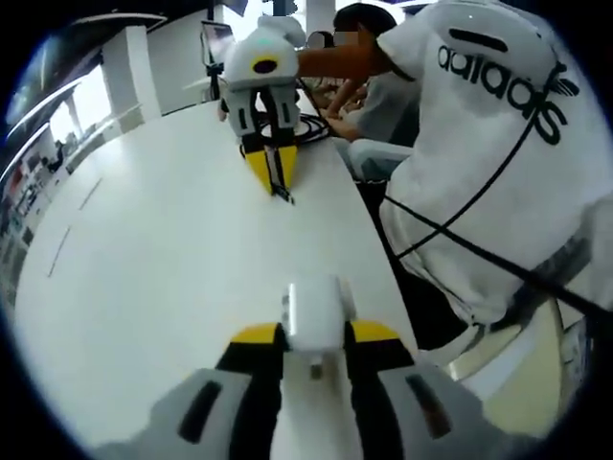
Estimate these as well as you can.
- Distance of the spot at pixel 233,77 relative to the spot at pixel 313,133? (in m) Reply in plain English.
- As the crow flies, the spot at pixel 313,133 to the spot at pixel 233,77 is 0.171 metres.
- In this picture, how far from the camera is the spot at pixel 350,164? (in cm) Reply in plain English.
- The spot at pixel 350,164 lies at roughly 49.3 centimetres from the camera.
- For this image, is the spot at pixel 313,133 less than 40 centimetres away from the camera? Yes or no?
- yes
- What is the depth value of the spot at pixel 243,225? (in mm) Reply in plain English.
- The camera sees the spot at pixel 243,225 at a depth of 190 millimetres.
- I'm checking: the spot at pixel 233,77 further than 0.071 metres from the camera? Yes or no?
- yes
